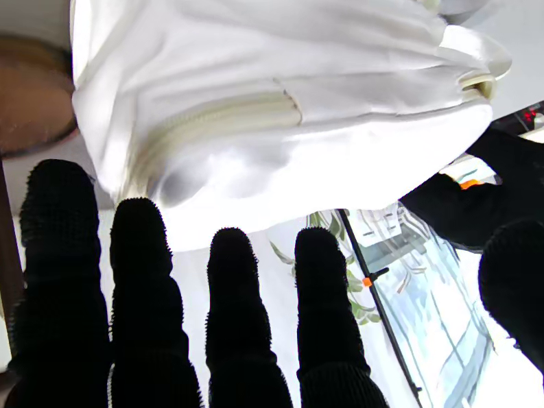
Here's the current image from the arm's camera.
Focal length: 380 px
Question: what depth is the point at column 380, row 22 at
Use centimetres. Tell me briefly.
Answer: The point at column 380, row 22 has a depth from the camera of 20 centimetres.

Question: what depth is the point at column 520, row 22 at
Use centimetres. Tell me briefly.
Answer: The point at column 520, row 22 has a depth from the camera of 37 centimetres.

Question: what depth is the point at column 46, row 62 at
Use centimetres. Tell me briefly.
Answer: The point at column 46, row 62 has a depth from the camera of 18 centimetres.

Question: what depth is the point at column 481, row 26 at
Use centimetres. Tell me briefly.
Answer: The point at column 481, row 26 has a depth from the camera of 35 centimetres.

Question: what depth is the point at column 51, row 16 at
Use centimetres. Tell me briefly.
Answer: The point at column 51, row 16 has a depth from the camera of 16 centimetres.

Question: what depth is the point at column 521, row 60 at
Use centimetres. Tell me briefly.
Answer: The point at column 521, row 60 has a depth from the camera of 48 centimetres.

